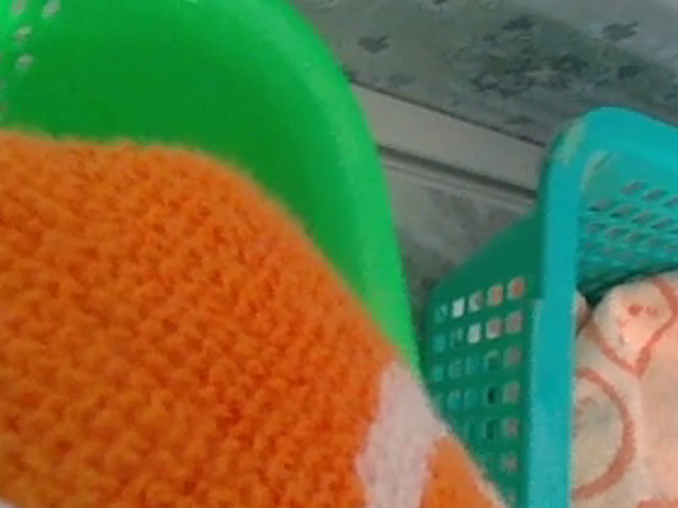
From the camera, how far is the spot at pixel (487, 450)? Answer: 28.3 cm.
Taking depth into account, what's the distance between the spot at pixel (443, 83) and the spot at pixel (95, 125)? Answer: 16.3 cm.
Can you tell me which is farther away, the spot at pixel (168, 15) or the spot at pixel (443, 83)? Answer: The spot at pixel (443, 83).
